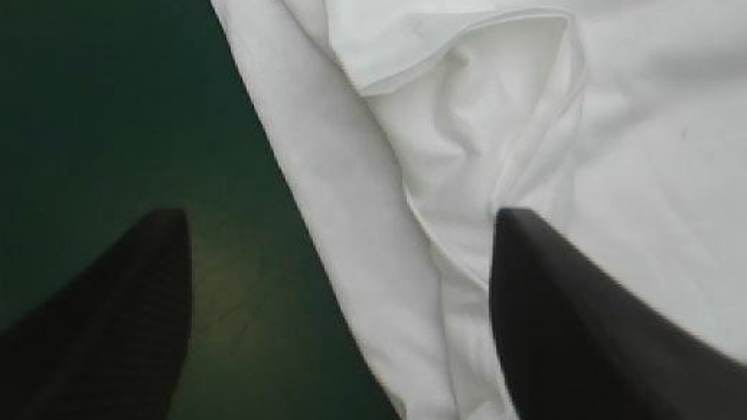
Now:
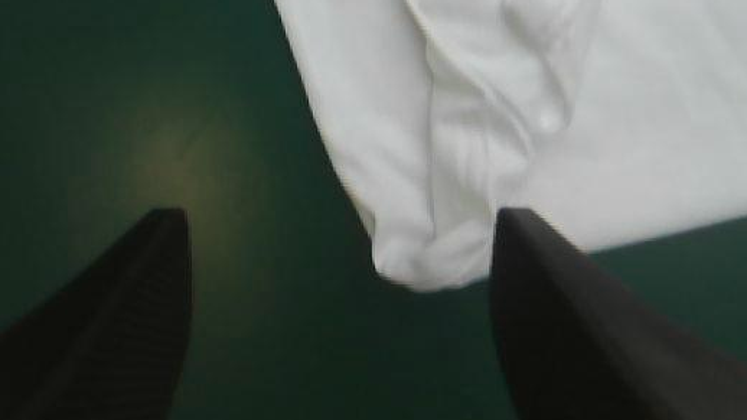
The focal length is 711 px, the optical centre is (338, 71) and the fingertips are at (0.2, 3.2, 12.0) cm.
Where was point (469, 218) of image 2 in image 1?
[485, 400]
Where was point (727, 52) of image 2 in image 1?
[686, 230]
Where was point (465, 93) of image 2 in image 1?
[467, 288]
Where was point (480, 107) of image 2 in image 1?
[481, 300]
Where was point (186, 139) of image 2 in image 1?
[235, 336]
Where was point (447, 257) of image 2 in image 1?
out of view
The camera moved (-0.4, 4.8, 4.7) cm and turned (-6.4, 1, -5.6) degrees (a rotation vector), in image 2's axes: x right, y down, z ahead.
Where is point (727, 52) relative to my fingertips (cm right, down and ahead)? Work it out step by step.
Same point in image 1: (686, 230)
Lens distortion: small
Without the rotation = (686, 230) rotated by (6.4, -1, 5.6) degrees = (651, 179)
Parallax in y = 179 − 52 = 127 px
Pixels from centre = 179 − 71 = 108 px
Depth = (focal length × move down − pixels from centre × move ahead) ÷ parallax = (711 × 4.8 − 108 × 4.7) ÷ 127 = (3412.8 − 507.6) ÷ 127 = 2905.2 ÷ 127 = 22.9 cm
Right of the camera ≈ 12.4 cm
Down from the camera ≈ -0.6 cm
From the fingertips = (right, down, depth) − fingertips = (12.4, -0.6, 22.9) − (0.2, 3.2, 12.0) = (12.2, -3.8, 10.9) cm
Between the fingers? no
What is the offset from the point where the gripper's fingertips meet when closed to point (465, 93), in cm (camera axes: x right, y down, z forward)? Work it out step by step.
Same point in image 1: (467, 288)
Lens distortion: small
Without the rotation = (467, 288) rotated by (6.4, -1, 5.6) degrees = (434, 214)
Parallax in y = 214 − 93 = 121 px
Pixels from centre = 214 − 71 = 143 px
Depth = (focal length × move down − pixels from centre × move ahead) ÷ parallax = (711 × 4.8 − 143 × 4.7) ÷ 121 = (3412.8 − 672.1) ÷ 121 = 2740.7 ÷ 121 = 22.7 cm
Right of the camera = (x − centre x) × depth ÷ focal length = (465 − 338) × 22.7 ÷ 711 = 4.1 cm
Down from the camera = (y − centre y) × depth ÷ focal length = (93 − 71) × 22.7 ÷ 711 = 0.7 cm
From the fingertips = (right, down, depth) − fingertips = (4.1, 0.7, 22.7) − (0.2, 3.2, 12.0) = (3.9, -2.5, 10.7) cm
Between the fingers? no
